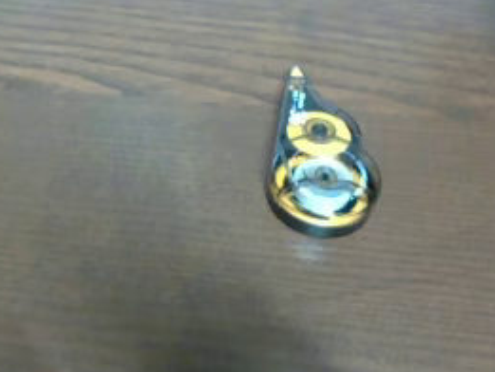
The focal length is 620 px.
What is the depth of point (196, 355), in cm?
22.2
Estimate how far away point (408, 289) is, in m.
0.241
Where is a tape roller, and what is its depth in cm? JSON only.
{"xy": [325, 179], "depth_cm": 25.8}
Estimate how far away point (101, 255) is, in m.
0.246
